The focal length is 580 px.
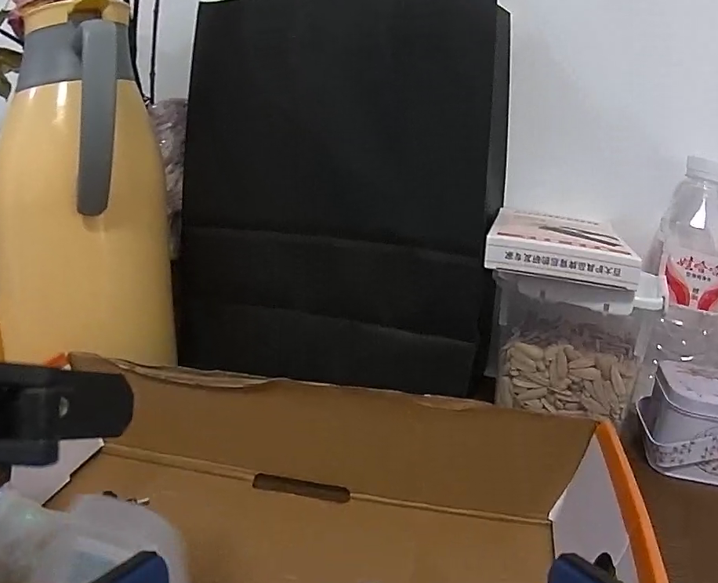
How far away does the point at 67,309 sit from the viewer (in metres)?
0.361

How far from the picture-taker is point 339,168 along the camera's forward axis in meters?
0.432

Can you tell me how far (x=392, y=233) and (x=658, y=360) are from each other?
0.230 meters

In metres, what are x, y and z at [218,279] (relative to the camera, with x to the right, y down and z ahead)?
(-0.118, -0.013, 0.484)

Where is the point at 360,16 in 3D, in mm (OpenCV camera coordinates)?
(1, -210, 404)

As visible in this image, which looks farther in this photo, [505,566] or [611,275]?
[611,275]

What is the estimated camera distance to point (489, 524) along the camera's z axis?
30.1 centimetres

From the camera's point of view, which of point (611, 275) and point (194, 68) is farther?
point (194, 68)

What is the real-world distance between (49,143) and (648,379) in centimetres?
46.1

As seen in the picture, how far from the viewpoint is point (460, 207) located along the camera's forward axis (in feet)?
1.305

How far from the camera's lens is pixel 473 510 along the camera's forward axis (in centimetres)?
31.0

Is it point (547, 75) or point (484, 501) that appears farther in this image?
point (547, 75)

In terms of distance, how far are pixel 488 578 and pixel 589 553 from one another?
5.6 cm

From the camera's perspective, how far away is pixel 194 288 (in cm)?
49.4

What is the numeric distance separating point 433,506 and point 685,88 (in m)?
0.402

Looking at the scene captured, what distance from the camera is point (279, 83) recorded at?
17.27 inches

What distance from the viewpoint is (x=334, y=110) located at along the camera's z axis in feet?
1.395
